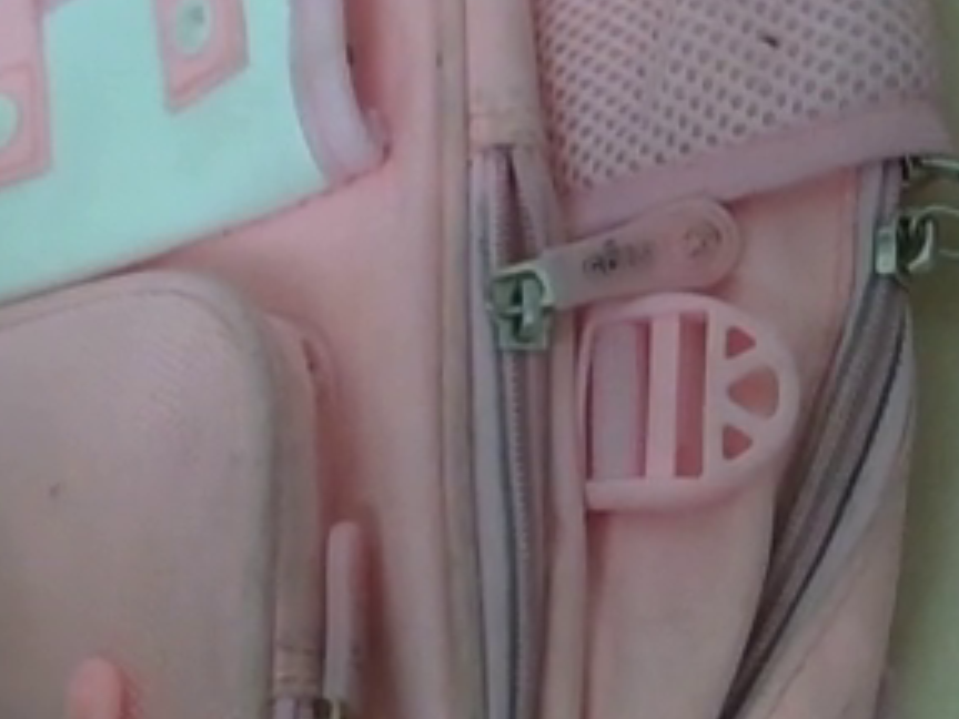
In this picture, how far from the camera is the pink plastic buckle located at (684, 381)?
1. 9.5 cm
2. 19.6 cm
2
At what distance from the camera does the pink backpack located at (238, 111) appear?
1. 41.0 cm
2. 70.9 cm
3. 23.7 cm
3
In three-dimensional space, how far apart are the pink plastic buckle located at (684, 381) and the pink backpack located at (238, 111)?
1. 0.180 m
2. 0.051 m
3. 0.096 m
3
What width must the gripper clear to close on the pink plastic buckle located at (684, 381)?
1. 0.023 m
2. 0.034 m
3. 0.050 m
2
